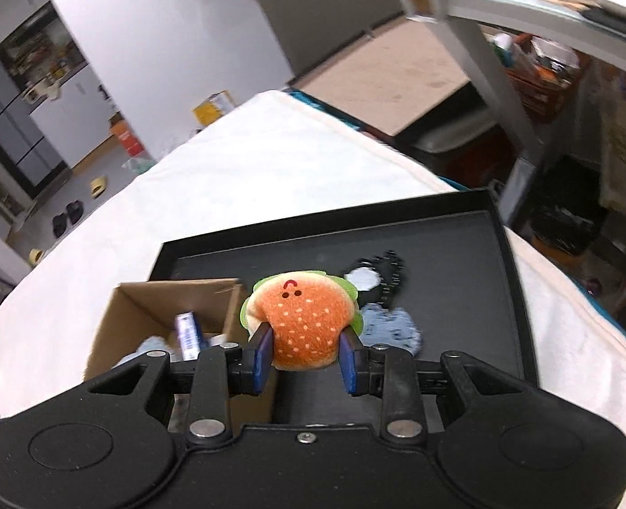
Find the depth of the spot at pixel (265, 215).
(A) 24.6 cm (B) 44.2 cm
B
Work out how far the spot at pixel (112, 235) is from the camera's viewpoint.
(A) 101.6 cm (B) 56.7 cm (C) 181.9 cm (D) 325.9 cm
B
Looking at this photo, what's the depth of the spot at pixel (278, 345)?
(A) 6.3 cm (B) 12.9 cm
B
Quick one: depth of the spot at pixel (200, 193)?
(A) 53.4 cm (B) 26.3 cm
A
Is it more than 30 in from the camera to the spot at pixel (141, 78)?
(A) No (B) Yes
B
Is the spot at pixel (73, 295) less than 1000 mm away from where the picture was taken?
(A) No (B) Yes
B
